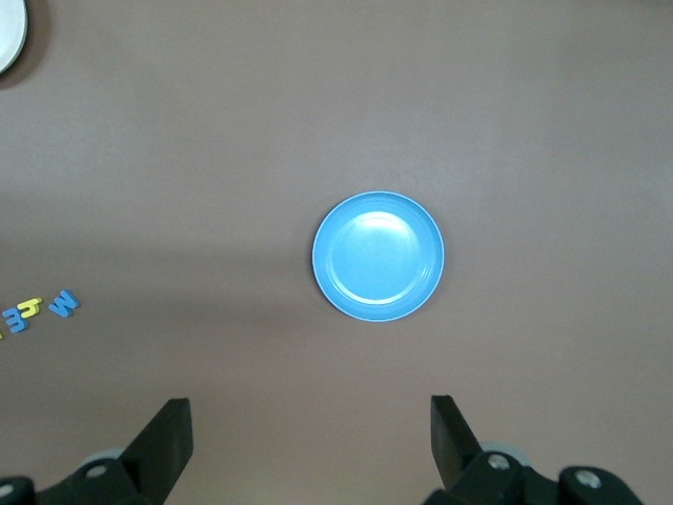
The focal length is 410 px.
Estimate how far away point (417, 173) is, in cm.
61.8
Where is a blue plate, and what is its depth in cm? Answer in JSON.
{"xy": [379, 255], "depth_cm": 62.7}
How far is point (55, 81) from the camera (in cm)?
59.5
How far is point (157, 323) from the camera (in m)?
0.64
